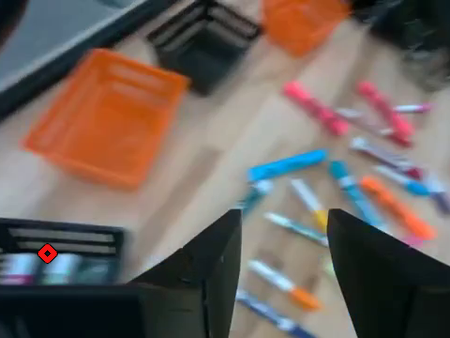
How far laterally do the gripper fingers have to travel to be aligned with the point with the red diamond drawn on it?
0.21 m left
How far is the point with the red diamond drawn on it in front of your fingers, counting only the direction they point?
roughly 0.14 m
